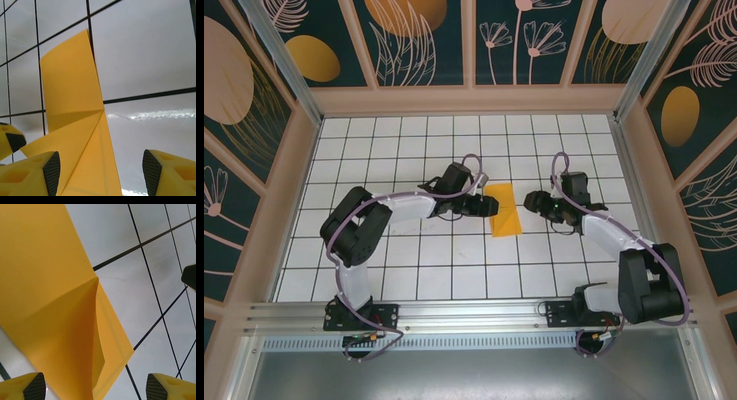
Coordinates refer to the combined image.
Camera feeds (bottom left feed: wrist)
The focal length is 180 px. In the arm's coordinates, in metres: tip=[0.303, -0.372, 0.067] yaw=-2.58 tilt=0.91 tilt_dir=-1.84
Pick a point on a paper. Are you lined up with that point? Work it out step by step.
Paper: pixel (30, 272)
Spot straight below the gripper: (45, 367)
Offset right in the image ≈ -0.015 m
Offset up in the image ≈ 0.068 m
Image right, in the arm's axes = (cos(yaw), sin(yaw)) = (cos(-2.58), sin(-2.58)) = (-0.846, -0.533)
Image up, in the arm's axes = (-sin(yaw), cos(yaw)) = (0.533, -0.846)
Move = offset right × image right + offset up × image up = -0.015 × (-0.846, -0.533) + 0.068 × (0.533, -0.846) = (0.049, -0.050) m
New position = tip + move = (0.303, -0.372) + (0.049, -0.050) = (0.352, -0.422) m
Length of the move = √(0.049² + (-0.050)²) = 0.070 m
Lined up (within 0.02 m)? 0.070 ≥ 0.02, so no
